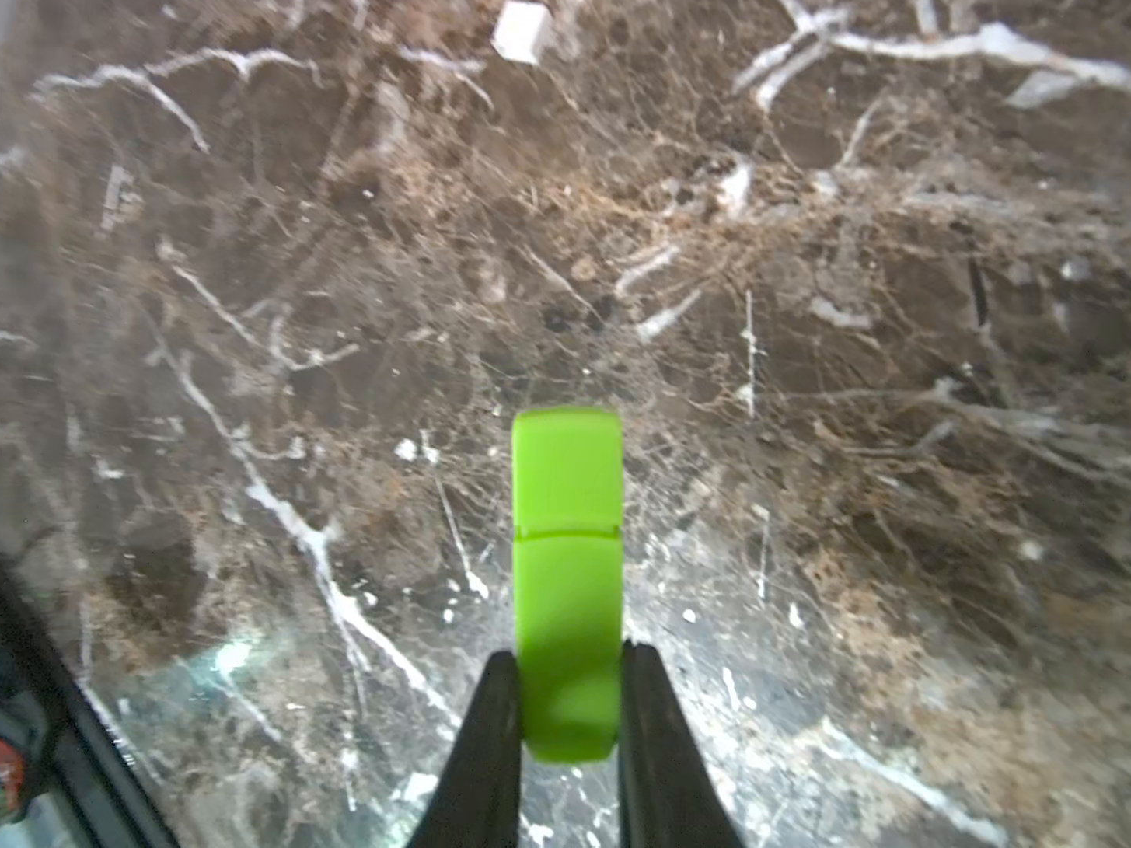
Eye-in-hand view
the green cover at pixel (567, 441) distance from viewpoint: 8 cm
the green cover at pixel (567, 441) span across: 2 cm
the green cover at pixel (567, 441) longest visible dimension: 6 cm
